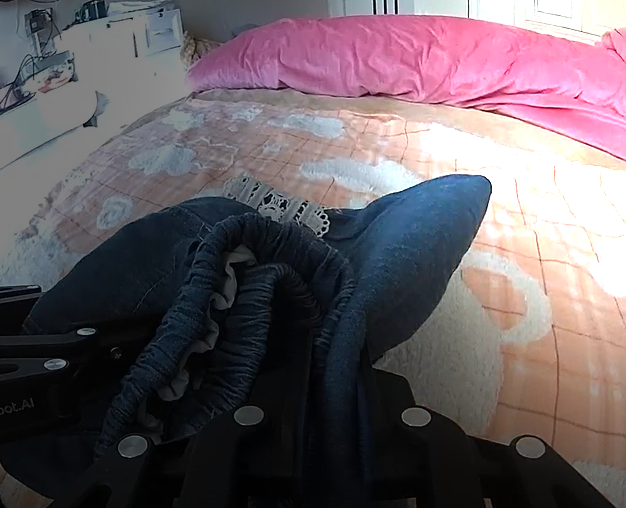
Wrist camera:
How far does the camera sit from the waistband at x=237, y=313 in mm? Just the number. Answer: 114
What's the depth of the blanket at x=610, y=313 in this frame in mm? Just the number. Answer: 231
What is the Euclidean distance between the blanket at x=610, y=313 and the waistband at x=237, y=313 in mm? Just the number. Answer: 290
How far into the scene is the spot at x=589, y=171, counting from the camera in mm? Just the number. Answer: 397
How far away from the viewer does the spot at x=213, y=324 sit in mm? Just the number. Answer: 112
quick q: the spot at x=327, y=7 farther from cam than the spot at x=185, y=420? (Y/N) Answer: Y
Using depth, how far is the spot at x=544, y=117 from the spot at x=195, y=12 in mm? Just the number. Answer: 2076
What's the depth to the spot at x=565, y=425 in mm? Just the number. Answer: 168
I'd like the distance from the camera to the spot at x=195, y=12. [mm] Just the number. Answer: 1837
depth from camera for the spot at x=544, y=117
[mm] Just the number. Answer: 588
